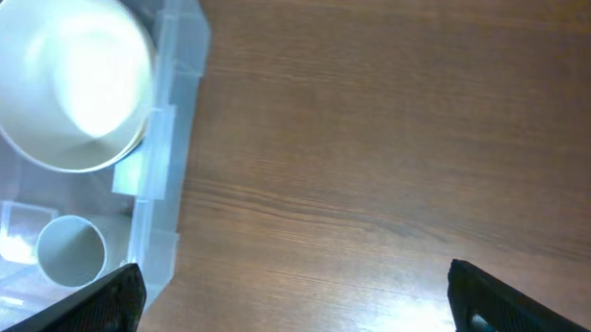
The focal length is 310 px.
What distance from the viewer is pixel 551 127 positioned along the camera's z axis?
1.274 ft

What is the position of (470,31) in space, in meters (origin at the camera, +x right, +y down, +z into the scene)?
(0.218, -0.168, 0.391)

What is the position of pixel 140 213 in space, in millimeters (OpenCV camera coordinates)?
(-137, 42, 271)

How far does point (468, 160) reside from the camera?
0.39 metres

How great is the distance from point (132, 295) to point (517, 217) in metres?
0.44

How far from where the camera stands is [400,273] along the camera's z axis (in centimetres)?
39.6

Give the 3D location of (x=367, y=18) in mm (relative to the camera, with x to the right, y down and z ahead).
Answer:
(90, -186, 395)

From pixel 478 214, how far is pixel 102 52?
506 mm

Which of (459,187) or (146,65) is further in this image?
(459,187)

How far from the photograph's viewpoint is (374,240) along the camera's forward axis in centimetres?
39.7

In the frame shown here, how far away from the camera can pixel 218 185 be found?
403 millimetres

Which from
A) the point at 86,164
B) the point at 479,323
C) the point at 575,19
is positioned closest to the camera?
the point at 479,323

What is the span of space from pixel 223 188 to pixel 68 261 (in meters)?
0.19

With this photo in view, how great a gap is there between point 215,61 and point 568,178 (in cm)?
46.6

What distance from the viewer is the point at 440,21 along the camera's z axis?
0.39 metres

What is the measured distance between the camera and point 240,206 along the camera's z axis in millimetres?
402

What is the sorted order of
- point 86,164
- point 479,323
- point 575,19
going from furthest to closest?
point 575,19
point 86,164
point 479,323

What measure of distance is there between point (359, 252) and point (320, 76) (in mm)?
229

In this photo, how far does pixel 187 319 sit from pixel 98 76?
332 millimetres

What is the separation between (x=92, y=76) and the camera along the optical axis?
1.251 ft

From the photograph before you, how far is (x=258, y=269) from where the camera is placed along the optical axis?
1.320 ft

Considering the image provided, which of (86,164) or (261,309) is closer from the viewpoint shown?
(86,164)

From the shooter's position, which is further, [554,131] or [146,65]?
[554,131]
